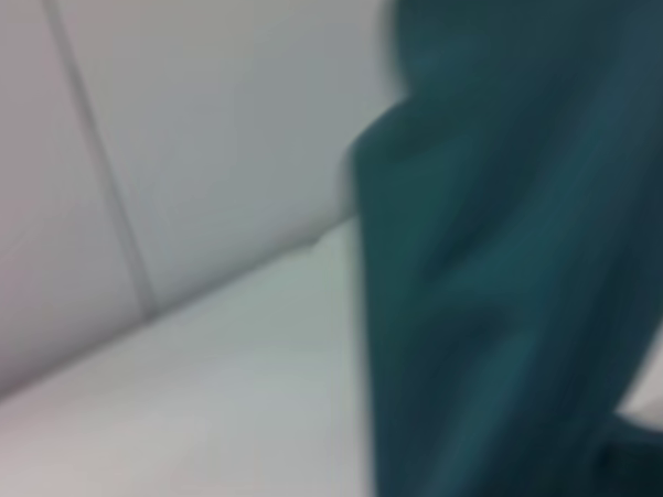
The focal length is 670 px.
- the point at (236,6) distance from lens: 68.1 centimeters
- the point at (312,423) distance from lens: 41.9 centimeters
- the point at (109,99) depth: 61.9 centimeters
